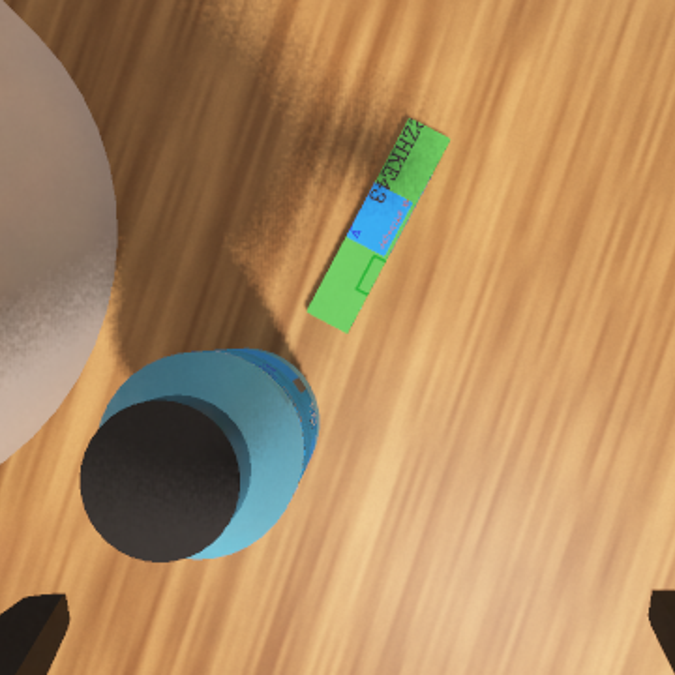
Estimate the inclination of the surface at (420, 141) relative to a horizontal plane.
0 degrees
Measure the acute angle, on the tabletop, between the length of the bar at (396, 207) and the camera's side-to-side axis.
62 degrees
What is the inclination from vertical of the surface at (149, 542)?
90 degrees
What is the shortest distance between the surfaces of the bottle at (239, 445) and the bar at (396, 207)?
16 mm
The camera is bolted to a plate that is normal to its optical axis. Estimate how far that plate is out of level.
2 degrees
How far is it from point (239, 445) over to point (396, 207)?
111 mm
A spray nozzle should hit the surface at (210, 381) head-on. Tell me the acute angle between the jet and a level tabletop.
28 degrees
